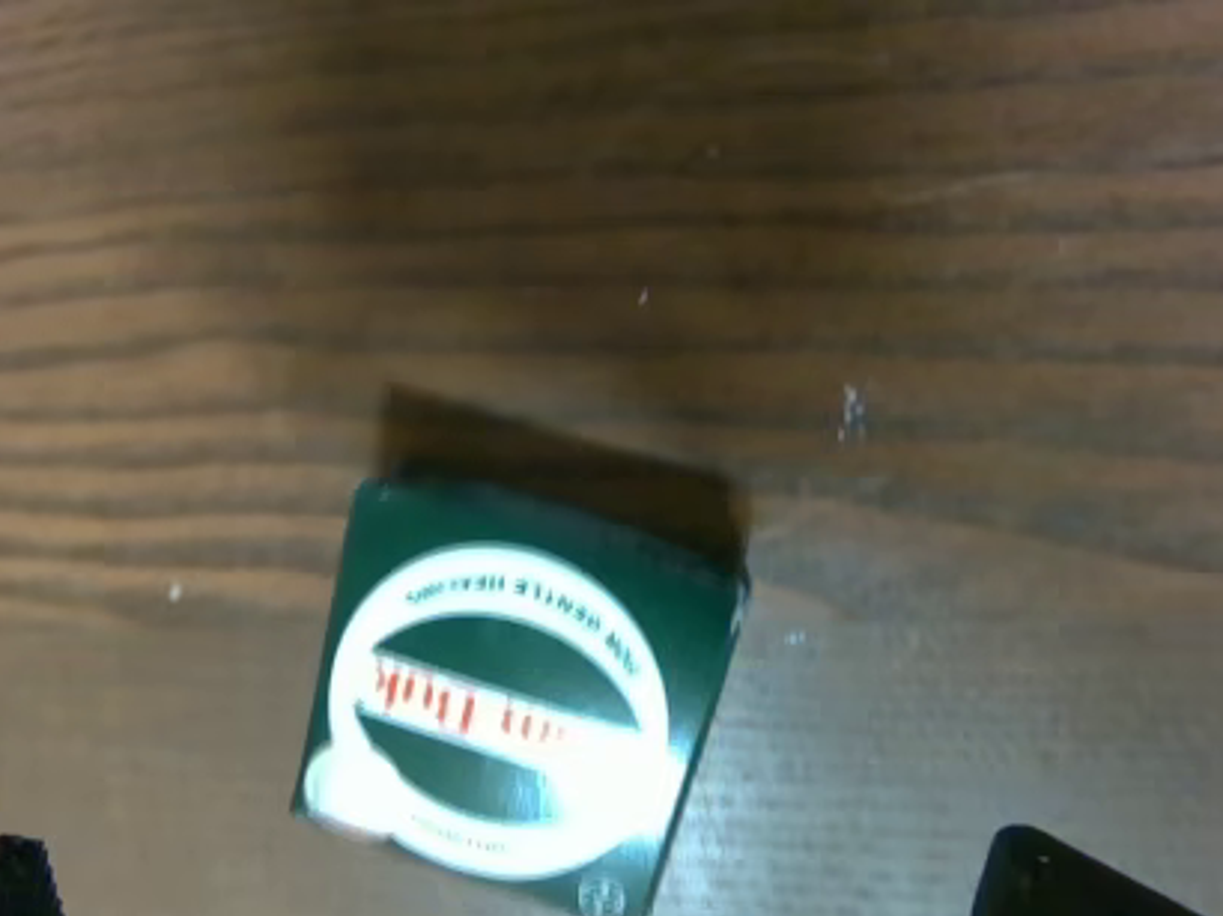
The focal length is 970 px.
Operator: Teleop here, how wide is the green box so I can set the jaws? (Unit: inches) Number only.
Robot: 2.5
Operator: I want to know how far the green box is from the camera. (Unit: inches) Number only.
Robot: 6.1
